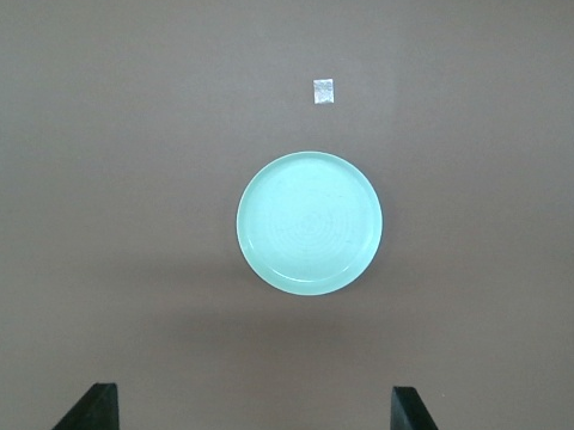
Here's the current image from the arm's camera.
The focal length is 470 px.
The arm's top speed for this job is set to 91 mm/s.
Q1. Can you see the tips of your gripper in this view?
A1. Yes, two dark tips show at the bottom edge.

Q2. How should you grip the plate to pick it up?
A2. Gently, by its rim

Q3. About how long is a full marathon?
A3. About 42 kilometres

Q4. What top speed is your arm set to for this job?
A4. 91 mm/s

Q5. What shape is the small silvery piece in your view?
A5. It is roughly rectangular.

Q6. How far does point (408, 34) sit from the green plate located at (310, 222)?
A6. Point (408, 34) lies at a distance from the green plate located at (310, 222) of about 0.266 m.

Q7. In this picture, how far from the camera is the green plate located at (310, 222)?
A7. The green plate located at (310, 222) appears at a camera distance of 0.605 m.

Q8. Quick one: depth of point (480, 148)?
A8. Point (480, 148) sits 0.595 m from the camera.

